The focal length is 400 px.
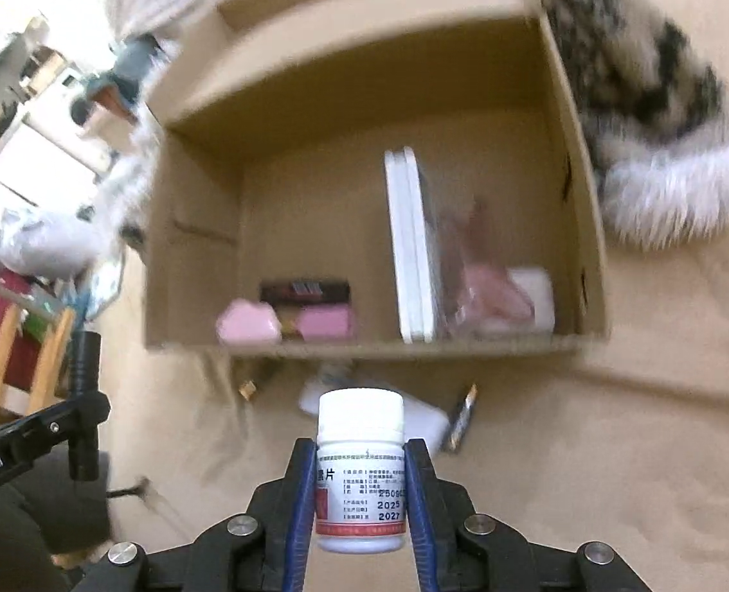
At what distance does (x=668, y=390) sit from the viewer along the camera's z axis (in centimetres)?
18.0

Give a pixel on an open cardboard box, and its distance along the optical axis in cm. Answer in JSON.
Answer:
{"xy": [577, 164], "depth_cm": 16.0}

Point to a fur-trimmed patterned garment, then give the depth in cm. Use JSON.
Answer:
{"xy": [654, 119], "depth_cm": 22.1}

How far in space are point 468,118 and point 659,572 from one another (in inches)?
12.94

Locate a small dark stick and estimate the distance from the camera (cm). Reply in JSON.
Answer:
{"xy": [461, 420], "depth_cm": 22.4}

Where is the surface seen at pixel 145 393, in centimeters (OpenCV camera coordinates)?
(-22.5, 9.3, 35.3)

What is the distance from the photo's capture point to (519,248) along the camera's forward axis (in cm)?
24.8

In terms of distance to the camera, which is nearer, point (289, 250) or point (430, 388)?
point (430, 388)

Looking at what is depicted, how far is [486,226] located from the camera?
0.260 m

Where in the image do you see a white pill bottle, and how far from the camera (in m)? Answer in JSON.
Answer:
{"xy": [362, 420], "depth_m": 0.107}

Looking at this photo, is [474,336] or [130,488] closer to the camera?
[474,336]

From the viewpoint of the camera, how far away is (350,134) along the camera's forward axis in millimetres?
313

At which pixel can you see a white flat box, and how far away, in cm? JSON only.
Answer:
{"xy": [410, 247], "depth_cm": 23.6}

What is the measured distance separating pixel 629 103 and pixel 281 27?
29.1 centimetres

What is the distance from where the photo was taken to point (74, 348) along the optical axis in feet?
0.581

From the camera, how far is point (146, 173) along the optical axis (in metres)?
0.361

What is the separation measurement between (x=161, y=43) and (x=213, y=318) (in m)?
0.538

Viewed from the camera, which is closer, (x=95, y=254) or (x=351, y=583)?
(x=351, y=583)

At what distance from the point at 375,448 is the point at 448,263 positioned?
184 mm

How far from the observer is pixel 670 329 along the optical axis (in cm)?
19.6

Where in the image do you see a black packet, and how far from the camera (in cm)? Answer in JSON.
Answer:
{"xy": [304, 291], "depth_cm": 30.3}

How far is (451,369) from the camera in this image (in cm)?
24.5

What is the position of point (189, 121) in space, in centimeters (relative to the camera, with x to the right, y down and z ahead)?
(-13.3, -14.0, 26.6)
